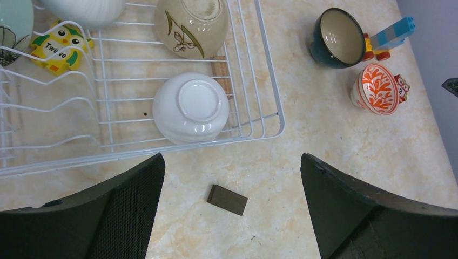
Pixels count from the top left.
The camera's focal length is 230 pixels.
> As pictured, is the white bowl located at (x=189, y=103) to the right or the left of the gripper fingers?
left
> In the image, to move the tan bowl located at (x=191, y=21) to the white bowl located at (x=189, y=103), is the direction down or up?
down
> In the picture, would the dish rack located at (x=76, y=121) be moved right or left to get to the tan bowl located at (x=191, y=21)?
right
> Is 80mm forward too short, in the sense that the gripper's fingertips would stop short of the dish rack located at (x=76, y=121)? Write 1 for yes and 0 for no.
1
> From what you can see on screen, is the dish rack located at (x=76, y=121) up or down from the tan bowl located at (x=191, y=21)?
down
